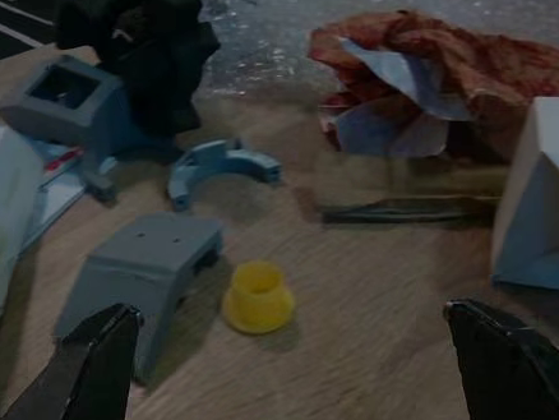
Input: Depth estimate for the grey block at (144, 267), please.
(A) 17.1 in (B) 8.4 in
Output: B
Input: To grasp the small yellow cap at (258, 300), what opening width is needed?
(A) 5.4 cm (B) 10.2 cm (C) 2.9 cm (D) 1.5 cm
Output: C
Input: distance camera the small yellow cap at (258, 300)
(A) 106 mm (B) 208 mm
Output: B
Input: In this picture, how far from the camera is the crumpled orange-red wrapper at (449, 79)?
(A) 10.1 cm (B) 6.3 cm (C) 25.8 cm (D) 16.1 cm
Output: C
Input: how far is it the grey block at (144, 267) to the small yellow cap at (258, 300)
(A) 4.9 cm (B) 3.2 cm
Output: A
